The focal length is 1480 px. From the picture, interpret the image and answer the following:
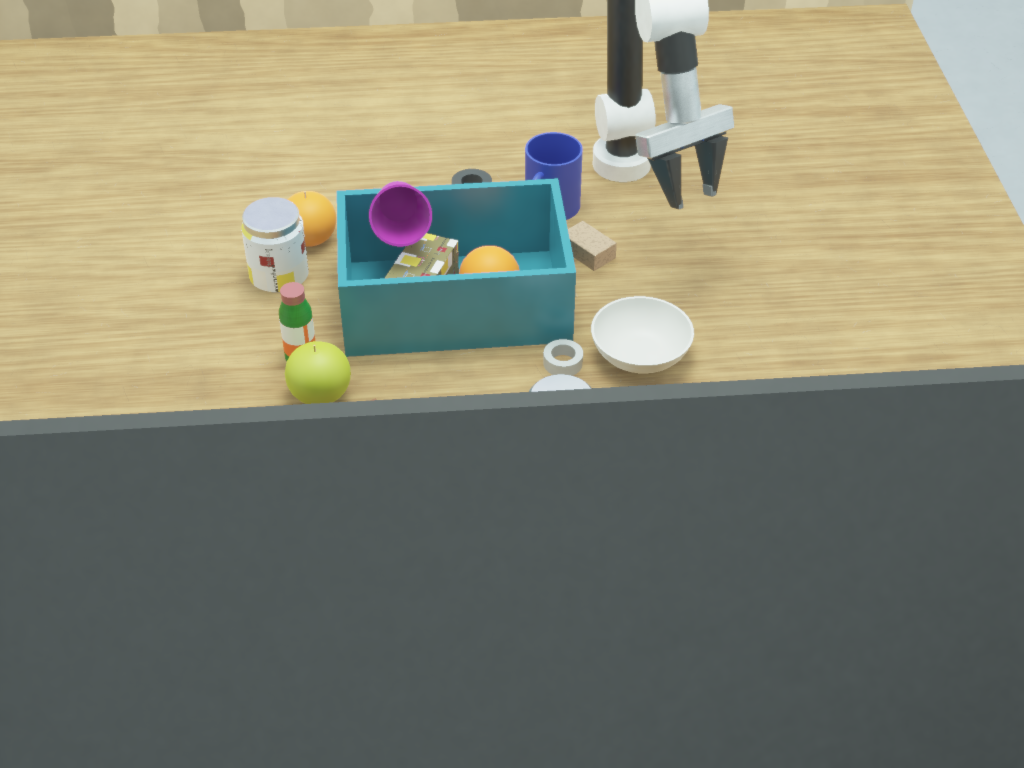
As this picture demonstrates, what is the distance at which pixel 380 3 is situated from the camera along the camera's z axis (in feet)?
8.188

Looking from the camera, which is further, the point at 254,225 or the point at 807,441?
the point at 254,225

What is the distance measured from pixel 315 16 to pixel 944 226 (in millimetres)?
1102

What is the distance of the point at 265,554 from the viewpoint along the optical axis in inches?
59.31

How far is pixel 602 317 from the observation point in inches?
76.12

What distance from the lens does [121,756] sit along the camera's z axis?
174.1 cm

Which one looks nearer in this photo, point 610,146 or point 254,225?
point 254,225

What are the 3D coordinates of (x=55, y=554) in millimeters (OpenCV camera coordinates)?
(-458, 171, 1481)

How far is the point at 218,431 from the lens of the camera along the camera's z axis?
1378 mm

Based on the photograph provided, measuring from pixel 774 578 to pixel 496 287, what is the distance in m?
0.525

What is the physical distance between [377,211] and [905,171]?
0.820m

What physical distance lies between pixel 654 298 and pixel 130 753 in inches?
34.09

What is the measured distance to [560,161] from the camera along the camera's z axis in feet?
7.059

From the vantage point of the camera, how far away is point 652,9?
1779mm

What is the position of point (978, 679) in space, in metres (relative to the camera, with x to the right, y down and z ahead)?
(0.560, 0.355, 1.773)

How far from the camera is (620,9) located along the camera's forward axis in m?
2.050

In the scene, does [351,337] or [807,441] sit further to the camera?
[351,337]
